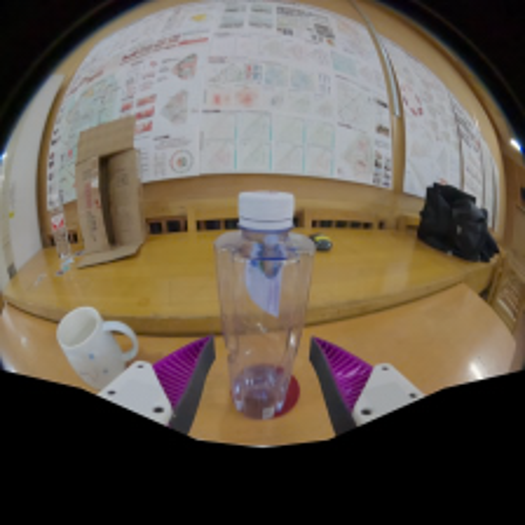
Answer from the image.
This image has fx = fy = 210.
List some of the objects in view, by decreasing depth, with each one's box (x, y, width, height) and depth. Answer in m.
cardboard box: [75, 117, 70, 150], 0.457 m
red round coaster: [274, 375, 26, 42], 0.228 m
clear plastic bottle: [216, 192, 98, 228], 0.104 m

